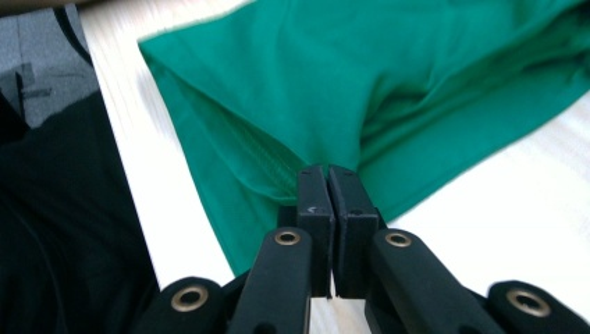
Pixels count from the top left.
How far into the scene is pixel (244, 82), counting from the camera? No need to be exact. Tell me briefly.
Pixel (244, 82) appears at a camera distance of 18 cm.
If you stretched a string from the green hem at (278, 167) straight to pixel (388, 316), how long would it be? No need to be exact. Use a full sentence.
The direct distance between the green hem at (278, 167) and pixel (388, 316) works out to 10 cm.
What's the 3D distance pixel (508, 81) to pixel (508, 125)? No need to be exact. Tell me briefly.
The distance separating pixel (508, 81) and pixel (508, 125) is roughly 3 cm.
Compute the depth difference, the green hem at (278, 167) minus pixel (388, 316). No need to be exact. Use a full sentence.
The camera's distance to the green hem at (278, 167) is greater than its distance to pixel (388, 316) by 9 cm.
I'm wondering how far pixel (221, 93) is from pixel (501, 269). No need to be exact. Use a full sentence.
The vector from pixel (501, 269) to pixel (221, 93) has a length of 17 cm.
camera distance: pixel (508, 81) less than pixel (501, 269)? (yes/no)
No.
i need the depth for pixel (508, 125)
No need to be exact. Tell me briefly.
Pixel (508, 125) is at a depth of 16 cm.
